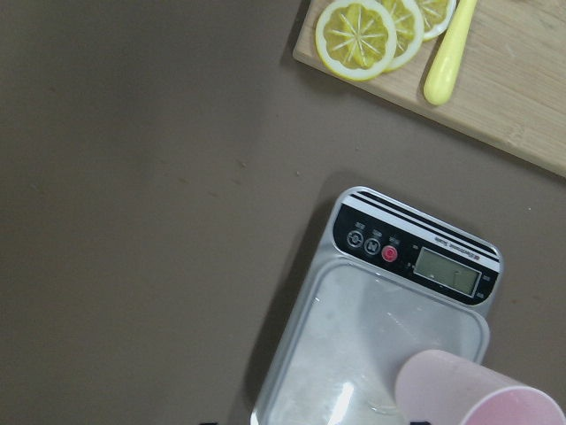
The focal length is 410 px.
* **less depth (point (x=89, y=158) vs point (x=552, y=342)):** point (x=89, y=158)
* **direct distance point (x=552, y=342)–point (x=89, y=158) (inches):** 16.2
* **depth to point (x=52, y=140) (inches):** 11.4
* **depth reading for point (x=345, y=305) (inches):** 11.3
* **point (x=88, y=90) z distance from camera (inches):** 11.5
